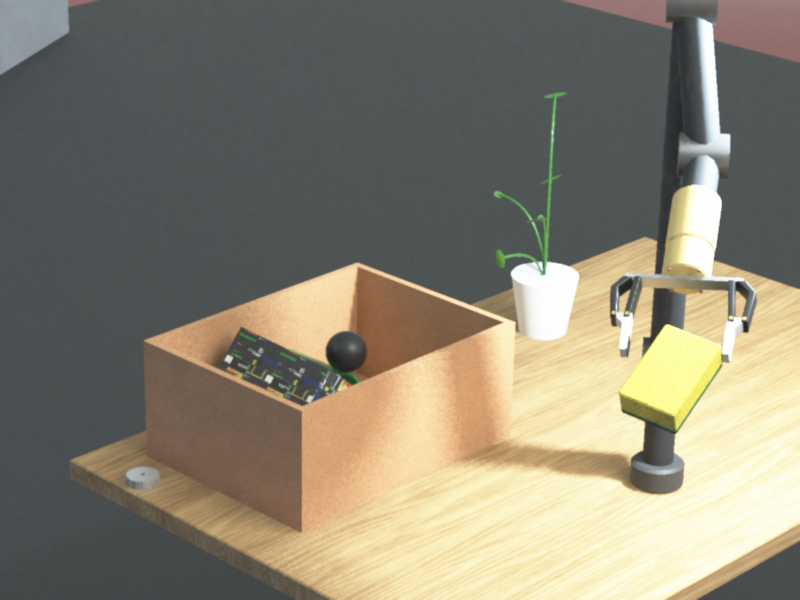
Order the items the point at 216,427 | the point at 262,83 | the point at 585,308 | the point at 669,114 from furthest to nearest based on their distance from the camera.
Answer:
1. the point at 262,83
2. the point at 585,308
3. the point at 216,427
4. the point at 669,114

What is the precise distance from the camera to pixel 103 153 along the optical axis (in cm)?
686.9

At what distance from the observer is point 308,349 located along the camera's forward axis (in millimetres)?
3219

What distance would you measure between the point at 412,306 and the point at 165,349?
39.7 cm

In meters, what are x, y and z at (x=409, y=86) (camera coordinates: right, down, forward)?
(0.032, -0.709, 7.550)

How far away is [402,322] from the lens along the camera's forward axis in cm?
321.2

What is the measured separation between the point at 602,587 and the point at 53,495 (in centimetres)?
229.4

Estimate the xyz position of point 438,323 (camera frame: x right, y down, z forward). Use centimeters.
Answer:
(5.4, 3.3, 316.0)

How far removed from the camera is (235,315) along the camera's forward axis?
3090mm

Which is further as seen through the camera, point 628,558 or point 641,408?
point 628,558

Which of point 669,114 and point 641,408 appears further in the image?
point 669,114

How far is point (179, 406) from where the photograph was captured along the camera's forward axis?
9.759 feet

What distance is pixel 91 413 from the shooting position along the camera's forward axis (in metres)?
5.200

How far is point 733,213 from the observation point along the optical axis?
21.294ft

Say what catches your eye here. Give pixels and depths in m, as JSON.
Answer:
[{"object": "sponge", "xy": [670, 379], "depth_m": 2.483}, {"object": "gear", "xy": [142, 478], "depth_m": 2.969}]

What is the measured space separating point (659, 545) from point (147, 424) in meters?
0.702

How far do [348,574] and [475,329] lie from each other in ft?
1.574

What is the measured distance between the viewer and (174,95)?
24.319 feet
